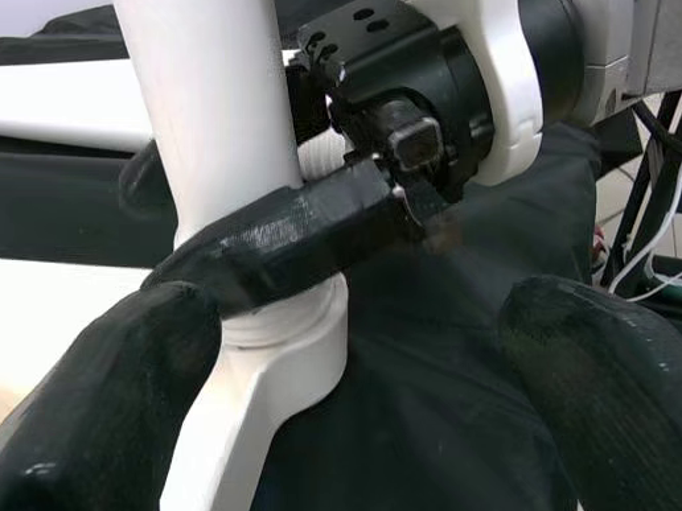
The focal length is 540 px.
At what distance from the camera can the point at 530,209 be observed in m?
0.27

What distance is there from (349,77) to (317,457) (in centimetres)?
12.5

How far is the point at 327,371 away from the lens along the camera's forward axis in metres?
0.19

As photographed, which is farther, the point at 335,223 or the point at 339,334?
the point at 339,334

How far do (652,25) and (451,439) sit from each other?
137 mm

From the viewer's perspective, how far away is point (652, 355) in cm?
6.8

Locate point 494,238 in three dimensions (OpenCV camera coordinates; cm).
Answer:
(7.3, -0.8, 25.8)

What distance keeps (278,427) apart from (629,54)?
157mm

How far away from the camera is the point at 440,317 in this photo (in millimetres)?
227

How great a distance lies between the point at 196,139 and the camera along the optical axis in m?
0.13

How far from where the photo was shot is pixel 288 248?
121 millimetres

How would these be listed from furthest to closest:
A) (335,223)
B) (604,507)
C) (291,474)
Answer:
(291,474) → (335,223) → (604,507)

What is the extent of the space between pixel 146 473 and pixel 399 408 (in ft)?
0.46

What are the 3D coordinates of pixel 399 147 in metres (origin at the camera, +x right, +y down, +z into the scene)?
(0.013, -0.024, 0.122)

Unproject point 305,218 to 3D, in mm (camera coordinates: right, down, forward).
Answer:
(-8, -8, 122)

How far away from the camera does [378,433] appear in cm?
18.9

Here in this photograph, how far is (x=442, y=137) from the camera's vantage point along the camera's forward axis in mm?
130

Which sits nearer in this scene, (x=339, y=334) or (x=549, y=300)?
(x=549, y=300)

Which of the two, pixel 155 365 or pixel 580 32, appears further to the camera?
pixel 580 32

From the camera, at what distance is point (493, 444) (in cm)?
18.2

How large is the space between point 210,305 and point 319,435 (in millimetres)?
109

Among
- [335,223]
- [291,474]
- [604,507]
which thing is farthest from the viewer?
[291,474]

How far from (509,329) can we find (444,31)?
7.6 centimetres
